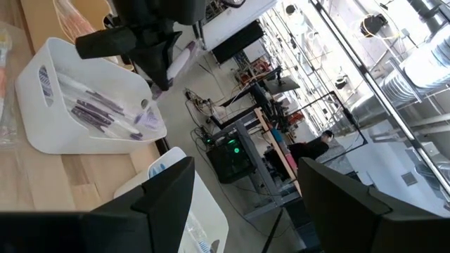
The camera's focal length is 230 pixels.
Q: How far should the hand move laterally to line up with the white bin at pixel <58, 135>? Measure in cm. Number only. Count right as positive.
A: -21.3
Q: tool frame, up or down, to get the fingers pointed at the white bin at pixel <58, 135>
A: down
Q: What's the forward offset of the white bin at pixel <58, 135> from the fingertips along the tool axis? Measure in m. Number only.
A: 0.159
